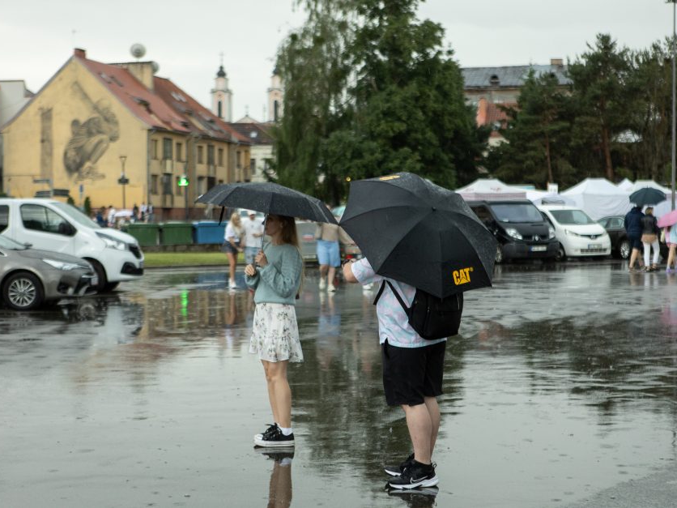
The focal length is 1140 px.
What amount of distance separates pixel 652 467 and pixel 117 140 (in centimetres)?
7348

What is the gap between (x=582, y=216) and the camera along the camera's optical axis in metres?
37.4

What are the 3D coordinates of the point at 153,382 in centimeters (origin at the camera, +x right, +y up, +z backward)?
(-169, -118, -1038)

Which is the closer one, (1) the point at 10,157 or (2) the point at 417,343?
(2) the point at 417,343

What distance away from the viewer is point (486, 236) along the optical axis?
640cm

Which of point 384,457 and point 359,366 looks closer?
point 384,457

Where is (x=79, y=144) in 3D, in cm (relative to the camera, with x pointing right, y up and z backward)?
(-1768, 747, -7768)

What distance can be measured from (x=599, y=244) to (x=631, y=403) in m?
27.5

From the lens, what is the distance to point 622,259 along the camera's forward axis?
36941 mm

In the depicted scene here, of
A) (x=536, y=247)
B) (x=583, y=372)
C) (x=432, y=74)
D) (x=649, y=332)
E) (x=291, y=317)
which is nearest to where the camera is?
(x=291, y=317)

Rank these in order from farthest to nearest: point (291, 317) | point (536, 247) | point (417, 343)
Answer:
point (536, 247) > point (291, 317) > point (417, 343)

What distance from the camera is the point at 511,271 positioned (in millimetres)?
30830

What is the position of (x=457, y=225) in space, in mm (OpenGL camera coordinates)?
(653, 156, -6246)

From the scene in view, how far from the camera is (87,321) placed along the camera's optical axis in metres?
16.7

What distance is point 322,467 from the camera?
6774 millimetres

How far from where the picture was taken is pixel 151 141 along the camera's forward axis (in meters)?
78.4

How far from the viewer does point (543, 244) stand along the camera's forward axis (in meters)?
34.6

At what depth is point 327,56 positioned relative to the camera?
5916cm

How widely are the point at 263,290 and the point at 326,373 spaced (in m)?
3.34

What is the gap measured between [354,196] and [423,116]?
177ft

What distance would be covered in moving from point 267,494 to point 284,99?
54074 millimetres

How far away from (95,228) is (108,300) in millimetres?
2557

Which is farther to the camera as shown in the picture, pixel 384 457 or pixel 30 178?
pixel 30 178
